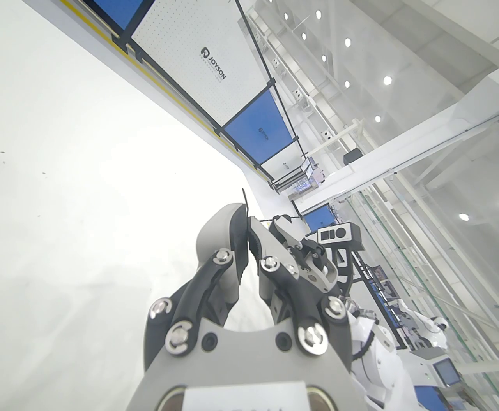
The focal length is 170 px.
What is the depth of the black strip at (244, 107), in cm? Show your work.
Real size ≈ 81.2 cm
Edge pixels: (222, 130), (274, 79)
Apparent size = sqrt((274 - 222)^2 + (130 - 79)^2) = 73 px
Distance = focal length * real size / apparent size = 170 * 81.2 / 73 = 189.1 cm
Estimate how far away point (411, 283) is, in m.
3.819
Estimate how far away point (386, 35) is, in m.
2.538
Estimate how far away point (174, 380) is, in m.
0.052
